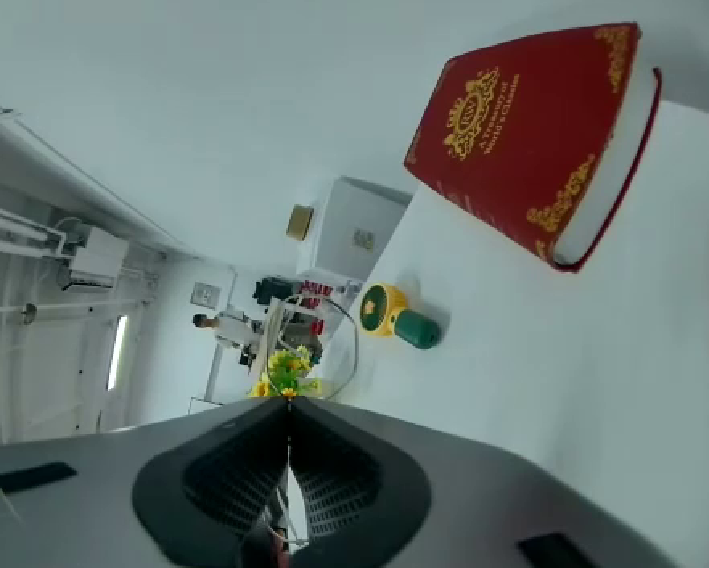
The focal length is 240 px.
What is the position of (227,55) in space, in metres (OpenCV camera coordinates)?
(-0.204, -0.419, 0.298)

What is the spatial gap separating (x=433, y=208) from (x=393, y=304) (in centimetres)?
15.8

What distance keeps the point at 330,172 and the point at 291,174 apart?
0.427ft

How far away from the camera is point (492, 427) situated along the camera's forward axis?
186mm

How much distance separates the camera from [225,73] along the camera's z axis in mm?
339

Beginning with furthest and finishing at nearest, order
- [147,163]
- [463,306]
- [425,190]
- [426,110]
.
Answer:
1. [147,163]
2. [425,190]
3. [426,110]
4. [463,306]

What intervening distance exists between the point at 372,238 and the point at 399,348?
0.490 metres

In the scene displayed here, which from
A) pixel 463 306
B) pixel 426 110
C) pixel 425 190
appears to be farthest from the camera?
pixel 425 190

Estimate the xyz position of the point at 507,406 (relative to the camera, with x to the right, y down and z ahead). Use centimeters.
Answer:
(12.9, 9.8, 18.3)

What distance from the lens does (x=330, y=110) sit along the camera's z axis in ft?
1.461

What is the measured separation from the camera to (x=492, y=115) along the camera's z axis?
208 mm

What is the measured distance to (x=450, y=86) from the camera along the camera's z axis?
0.275 metres

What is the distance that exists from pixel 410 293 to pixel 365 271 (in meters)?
0.404

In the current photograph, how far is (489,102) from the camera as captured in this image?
21.1 centimetres

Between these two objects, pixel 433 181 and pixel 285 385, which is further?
pixel 285 385

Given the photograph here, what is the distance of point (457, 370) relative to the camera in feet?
0.806

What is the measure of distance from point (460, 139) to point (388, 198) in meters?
0.578

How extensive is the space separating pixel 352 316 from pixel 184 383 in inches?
157.22

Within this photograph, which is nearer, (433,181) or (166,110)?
(433,181)

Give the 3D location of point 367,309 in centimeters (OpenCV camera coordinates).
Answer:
(2.0, 4.0, 38.0)

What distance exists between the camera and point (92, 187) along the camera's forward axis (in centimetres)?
81.9

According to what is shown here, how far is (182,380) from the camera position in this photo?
10.166 feet

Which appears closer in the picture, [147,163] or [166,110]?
[166,110]
